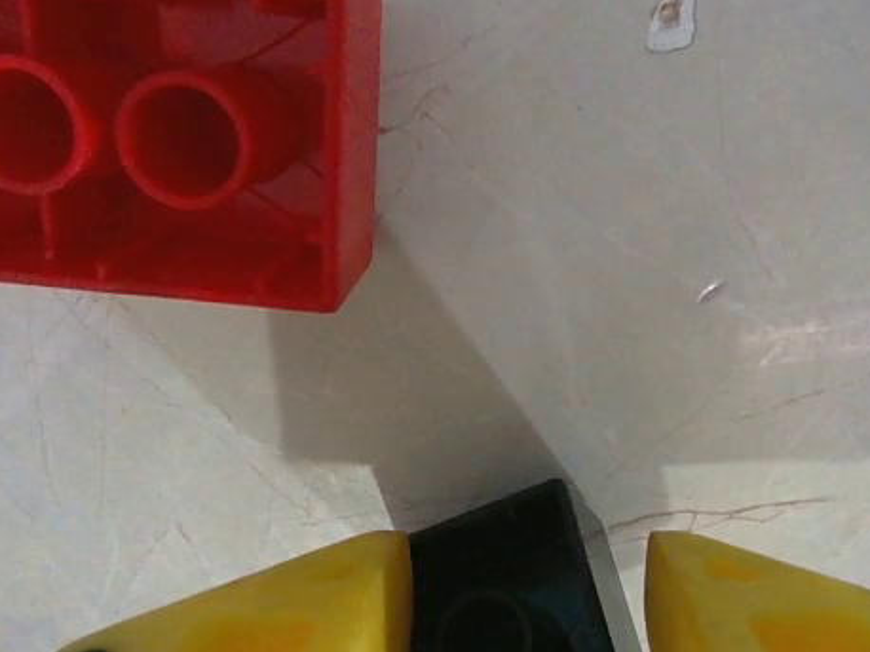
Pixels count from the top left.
### If you numbered the red lego near (145, 134) and the small black lego near (506, 622) from left to right, which would get number 1: the red lego near (145, 134) or the small black lego near (506, 622)?
(1) the small black lego
(2) the red lego
2

### For an observer opposite the camera and looking at it, does the red lego near (145, 134) appear to the right of the small black lego near (506, 622)?
(1) yes
(2) no
1

### If the robot collected items in top-down order as shown in the photo, which of the red lego near (145, 134) or the small black lego near (506, 622) would be collected earlier?
(1) the small black lego
(2) the red lego
2

